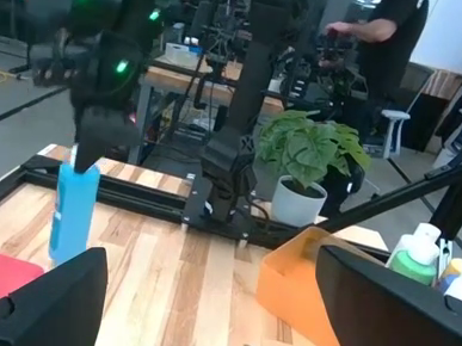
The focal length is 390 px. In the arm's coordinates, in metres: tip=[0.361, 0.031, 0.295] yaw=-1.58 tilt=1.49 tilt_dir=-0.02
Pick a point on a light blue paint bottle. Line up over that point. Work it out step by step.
Light blue paint bottle: at (77, 184)
Going straight down, the gripper lands: below the picture
Gap right in the picture: about -0.116 m
Gap up in the picture: about 0.347 m
Picture right, in the arm's axes = (cos(yaw), sin(yaw)) = (cos(-1.58), sin(-1.58)) = (-0.009, -1.000)
Picture up, in the arm's axes = (-sin(yaw), cos(yaw)) = (1.000, -0.009)
Move = gap right * picture right + gap up * picture up = -0.116 * (-0.009, -1.000) + 0.347 * (1.000, -0.009) = (0.348, 0.113) m
Target = tip + move = (0.361, 0.031) + (0.348, 0.113) = (0.709, 0.144) m
Length of the move = sqrt(0.348^2 + 0.113^2) = 0.366 m
Lined up to begin with (within 0.02 m)? 0.366 >= 0.02, so no
